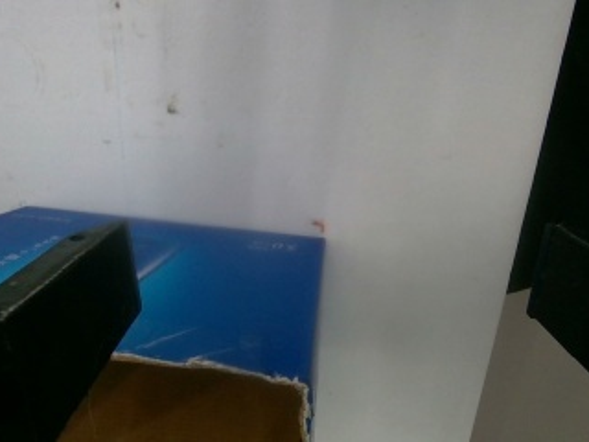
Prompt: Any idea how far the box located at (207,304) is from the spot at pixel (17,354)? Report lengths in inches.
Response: It's about 5.3 inches.

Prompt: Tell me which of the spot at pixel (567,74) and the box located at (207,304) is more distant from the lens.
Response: The spot at pixel (567,74) is more distant.

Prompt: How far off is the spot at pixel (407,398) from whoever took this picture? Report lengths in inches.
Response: 13.4 inches, roughly.

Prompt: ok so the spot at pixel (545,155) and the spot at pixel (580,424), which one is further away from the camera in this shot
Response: the spot at pixel (580,424)

